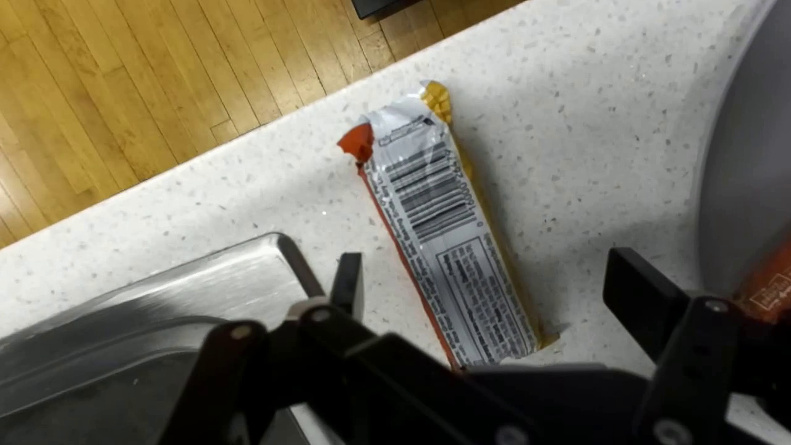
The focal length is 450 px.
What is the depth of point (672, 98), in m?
0.172
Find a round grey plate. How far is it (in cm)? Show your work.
Position in the image: (754, 161)
Endpoints: (739, 284), (754, 34)
Apparent size = sqrt((754 - 739)^2 + (284 - 34)^2) = 250 px
Physical size ≈ 9.5 cm
Distance from the camera = focal length * physical size / apparent size = 450 * 9.5 / 250 = 17.1 cm
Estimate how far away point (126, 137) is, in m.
1.098
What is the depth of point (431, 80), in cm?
17.4
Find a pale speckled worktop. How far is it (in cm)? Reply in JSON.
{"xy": [575, 154], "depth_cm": 18.0}
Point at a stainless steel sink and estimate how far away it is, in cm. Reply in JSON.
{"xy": [217, 271], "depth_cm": 21.0}
